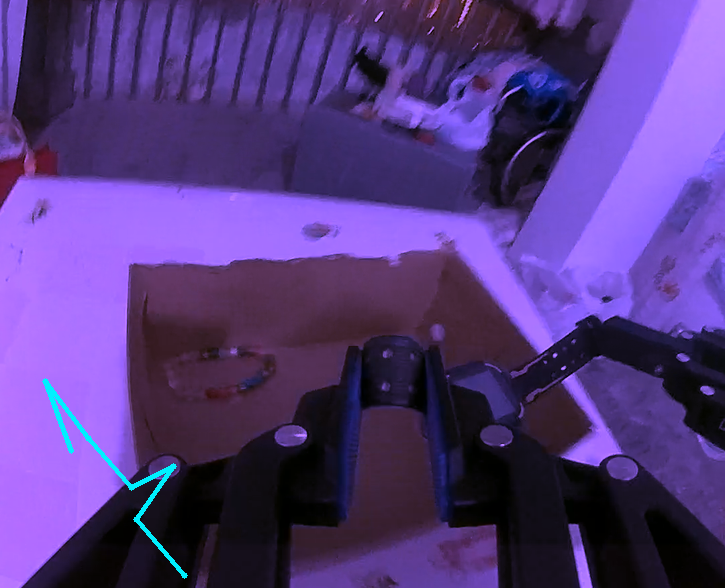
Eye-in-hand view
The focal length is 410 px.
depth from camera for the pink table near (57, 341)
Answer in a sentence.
In this image, the depth of the pink table near (57, 341) is roughly 31.7 cm.

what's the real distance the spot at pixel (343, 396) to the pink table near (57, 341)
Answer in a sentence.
The 3D distance between the spot at pixel (343, 396) and the pink table near (57, 341) comes to 36.7 cm.

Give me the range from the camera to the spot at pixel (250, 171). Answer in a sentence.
Relative to the camera, the spot at pixel (250, 171) sits at a depth of 161.8 cm.

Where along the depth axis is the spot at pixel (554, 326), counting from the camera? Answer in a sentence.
From where the picture was taken, the spot at pixel (554, 326) is about 132.0 cm away.

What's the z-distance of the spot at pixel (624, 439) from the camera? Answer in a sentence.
From the lens, the spot at pixel (624, 439) is about 103.5 cm away.

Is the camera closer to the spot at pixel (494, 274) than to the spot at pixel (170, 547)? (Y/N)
N.

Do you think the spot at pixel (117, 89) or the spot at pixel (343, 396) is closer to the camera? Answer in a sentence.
The nearer to the camera, of the spot at pixel (117, 89) and the spot at pixel (343, 396), is the spot at pixel (343, 396).

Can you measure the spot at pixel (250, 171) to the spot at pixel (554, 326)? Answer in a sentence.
distance from the spot at pixel (250, 171) to the spot at pixel (554, 326) is roughly 132.8 cm

